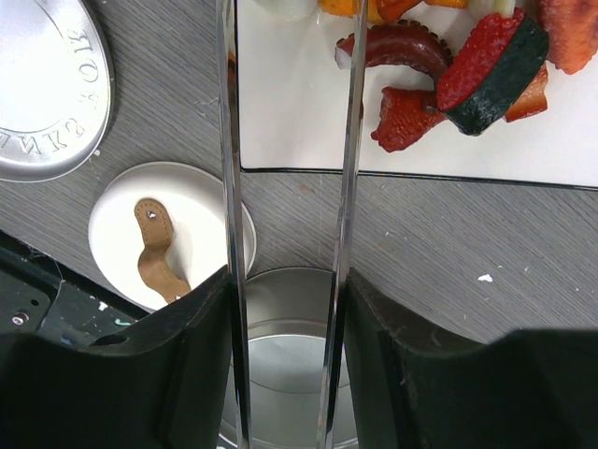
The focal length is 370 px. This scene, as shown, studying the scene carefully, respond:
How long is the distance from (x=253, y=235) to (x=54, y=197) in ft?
0.449

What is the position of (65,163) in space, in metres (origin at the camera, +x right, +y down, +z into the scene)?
(-0.145, -0.042, 0.231)

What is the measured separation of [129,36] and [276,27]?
8.2 centimetres

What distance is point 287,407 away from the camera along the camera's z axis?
31.6 centimetres

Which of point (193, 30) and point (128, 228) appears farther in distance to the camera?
point (128, 228)

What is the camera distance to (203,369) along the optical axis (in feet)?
0.302

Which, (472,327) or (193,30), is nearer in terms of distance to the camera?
(193,30)

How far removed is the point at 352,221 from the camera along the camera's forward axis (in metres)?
0.242

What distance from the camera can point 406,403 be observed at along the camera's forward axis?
6.3 centimetres

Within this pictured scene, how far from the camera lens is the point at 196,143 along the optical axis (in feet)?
0.731

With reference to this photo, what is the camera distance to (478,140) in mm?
200

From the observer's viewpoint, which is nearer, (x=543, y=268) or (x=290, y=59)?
(x=290, y=59)

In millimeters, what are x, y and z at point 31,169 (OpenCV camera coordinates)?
(-169, -38, 233)

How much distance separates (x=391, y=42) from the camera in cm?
16.8

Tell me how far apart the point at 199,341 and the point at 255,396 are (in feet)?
0.855

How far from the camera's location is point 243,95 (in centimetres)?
18.8

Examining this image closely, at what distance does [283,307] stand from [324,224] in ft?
0.200
